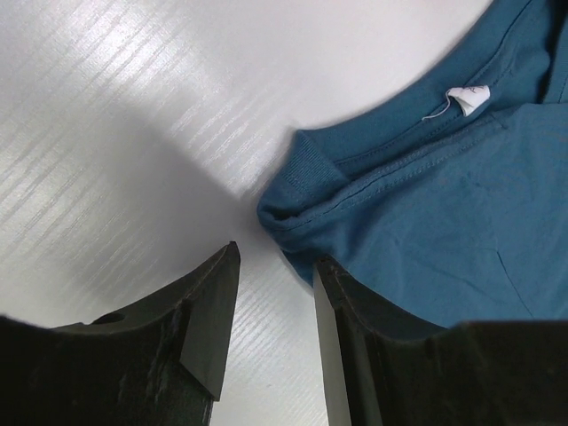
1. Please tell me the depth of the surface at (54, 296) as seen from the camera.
130 millimeters
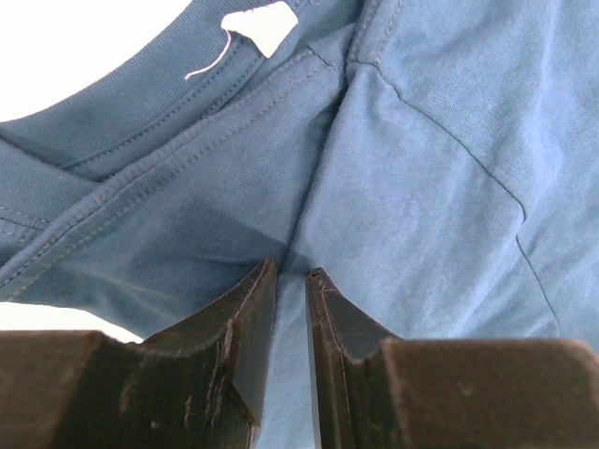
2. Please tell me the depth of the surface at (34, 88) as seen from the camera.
104 millimeters
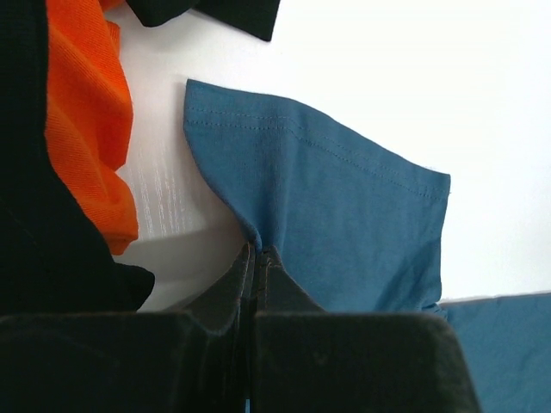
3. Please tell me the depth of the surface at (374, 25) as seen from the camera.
195 millimeters
